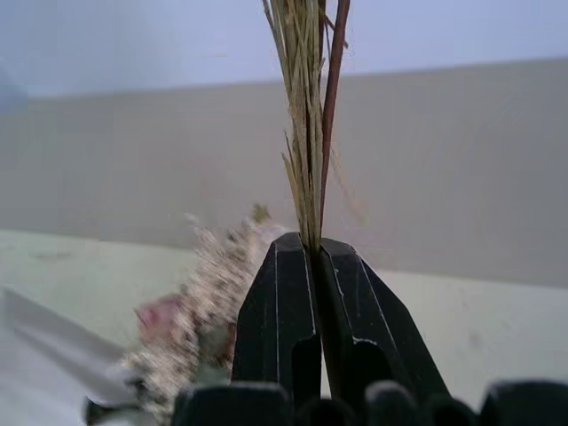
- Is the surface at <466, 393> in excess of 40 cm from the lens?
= no
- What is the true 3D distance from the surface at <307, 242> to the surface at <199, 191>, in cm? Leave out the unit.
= 41.6
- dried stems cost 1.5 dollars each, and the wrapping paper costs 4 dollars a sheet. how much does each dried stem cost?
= each dried stem costs 1.5 dollars.
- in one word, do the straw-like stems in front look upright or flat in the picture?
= upright
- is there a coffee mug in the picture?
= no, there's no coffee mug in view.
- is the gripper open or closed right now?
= it's closed around some dry stems.
